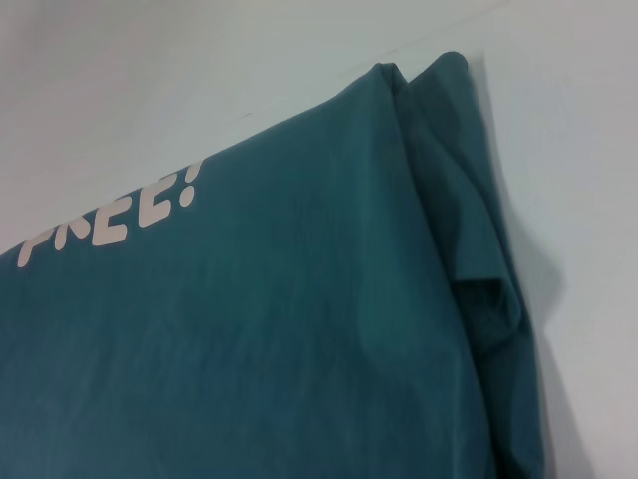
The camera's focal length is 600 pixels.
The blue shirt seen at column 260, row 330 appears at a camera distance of 11 inches.
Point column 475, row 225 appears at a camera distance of 10 inches.
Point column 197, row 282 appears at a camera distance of 13 inches.
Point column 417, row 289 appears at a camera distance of 9 inches.
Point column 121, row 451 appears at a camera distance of 12 inches.
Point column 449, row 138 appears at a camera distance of 12 inches.
